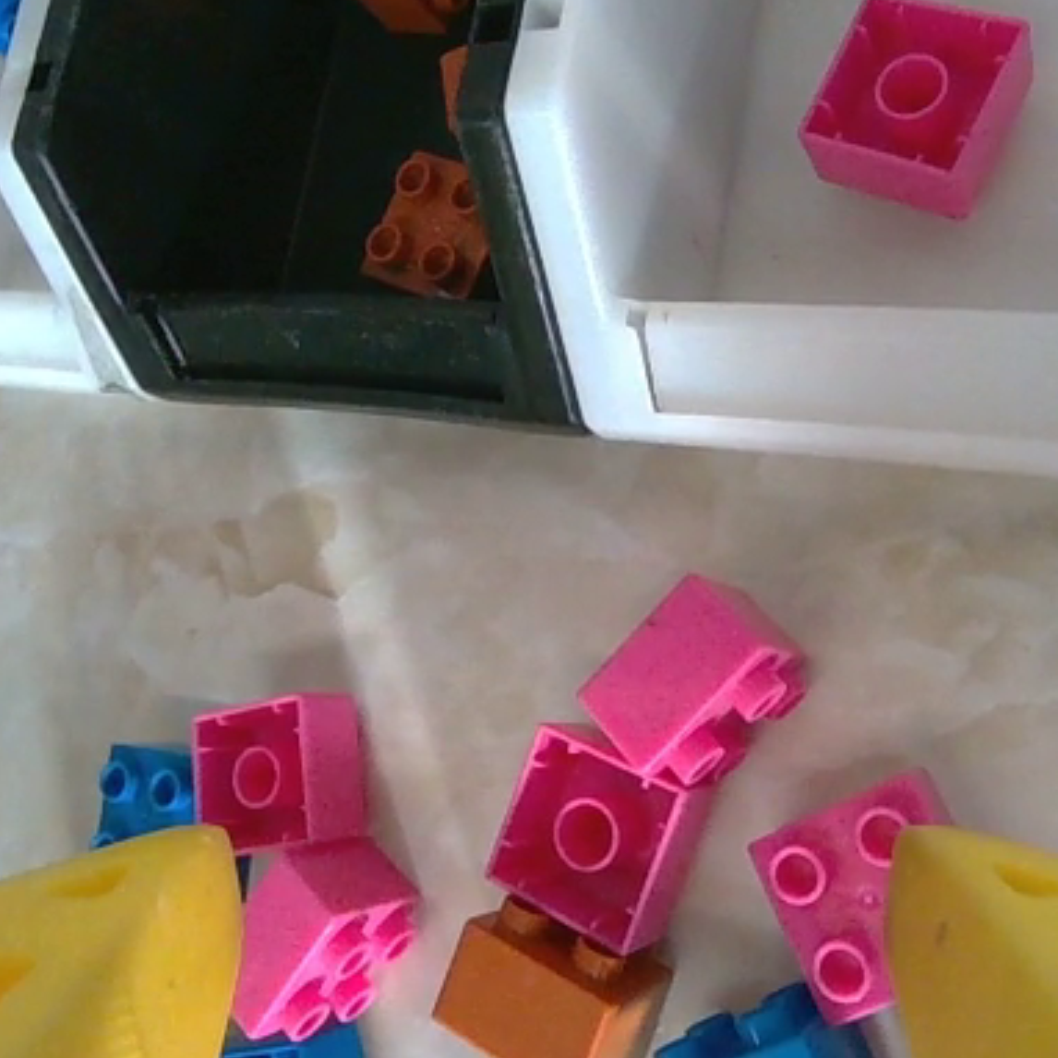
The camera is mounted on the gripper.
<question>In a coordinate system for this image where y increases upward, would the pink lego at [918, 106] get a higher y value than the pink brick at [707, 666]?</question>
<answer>yes</answer>
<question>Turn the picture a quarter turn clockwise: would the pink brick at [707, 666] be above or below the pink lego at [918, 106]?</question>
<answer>above</answer>
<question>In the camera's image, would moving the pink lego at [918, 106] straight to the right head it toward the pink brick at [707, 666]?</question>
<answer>no</answer>
